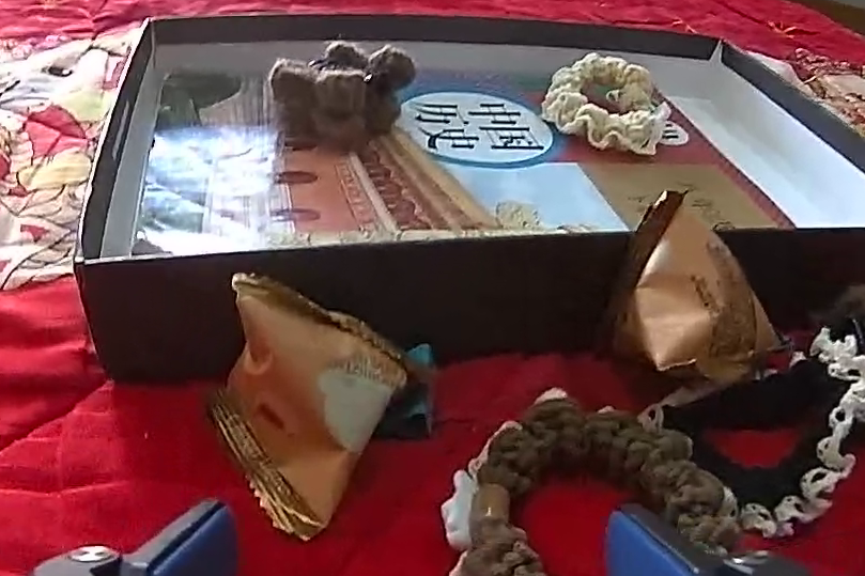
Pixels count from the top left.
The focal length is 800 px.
Would the thing seen at (337, 83) make it through a 2.9cm-wide passage? True or false? -> false
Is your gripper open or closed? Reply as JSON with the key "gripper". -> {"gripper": "open"}
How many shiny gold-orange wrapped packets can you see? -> Two packets
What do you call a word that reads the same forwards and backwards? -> A word that reads the same in both directions is called a palindrome.
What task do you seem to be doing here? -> Putting scrunchies into a box
